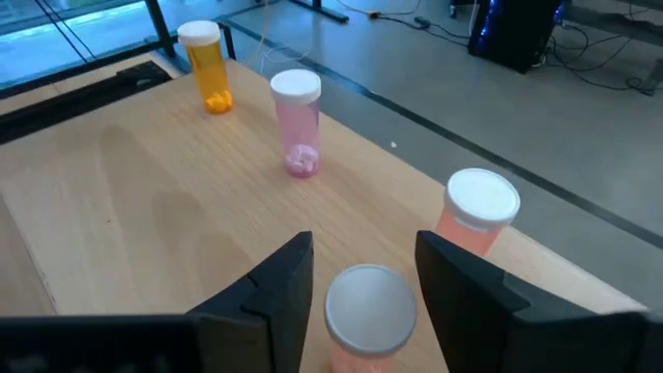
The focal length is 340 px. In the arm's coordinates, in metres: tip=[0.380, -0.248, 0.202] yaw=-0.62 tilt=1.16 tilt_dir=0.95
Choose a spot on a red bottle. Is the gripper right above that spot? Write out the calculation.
Red bottle: at (370, 317)
Going straight down, the gripper lands at: (361, 323)
Offset right in the picture ≈ -0.002 m
Offset up in the picture ≈ -0.025 m
Picture right, in the arm's axes = (cos(yaw), sin(yaw)) = (cos(-0.62), sin(-0.62)) = (0.814, -0.581)
Picture up, in the arm's axes = (-sin(yaw), cos(yaw)) = (0.581, 0.814)
Move = offset right * picture right + offset up * picture up = -0.002 * (0.814, -0.581) + (-0.025) * (0.581, 0.814) = (-0.016, -0.019) m
New position = tip + move = (0.380, -0.248) + (-0.016, -0.019) = (0.364, -0.267) m
Length of the move = sqrt((-0.016)^2 + (-0.019)^2) = 0.025 m
Lined up (within 0.02 m)? 0.025 >= 0.02, so no
